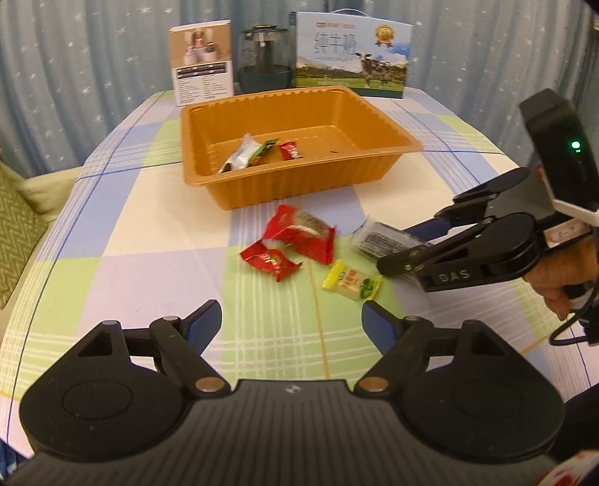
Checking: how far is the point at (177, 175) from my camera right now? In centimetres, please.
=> Roughly 35.6cm
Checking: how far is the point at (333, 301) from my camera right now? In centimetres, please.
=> Roughly 23.0cm
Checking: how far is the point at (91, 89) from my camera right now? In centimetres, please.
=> Roughly 62.3cm
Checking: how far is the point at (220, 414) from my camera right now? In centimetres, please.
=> Roughly 4.9cm
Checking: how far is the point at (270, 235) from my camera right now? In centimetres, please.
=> Roughly 24.4cm
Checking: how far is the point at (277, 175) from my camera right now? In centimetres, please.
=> Roughly 27.5cm
